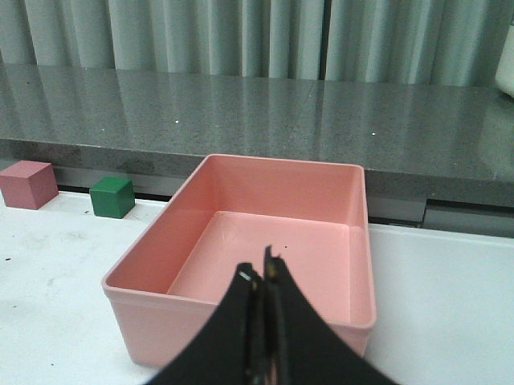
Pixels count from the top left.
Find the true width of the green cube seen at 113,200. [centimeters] It measures about 6.7 centimeters.
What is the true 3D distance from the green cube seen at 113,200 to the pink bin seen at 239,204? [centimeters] roughly 19.9 centimeters
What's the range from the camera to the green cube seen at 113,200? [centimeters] 62.7 centimeters from the camera.
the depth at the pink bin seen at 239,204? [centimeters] Looks like 63.8 centimeters.
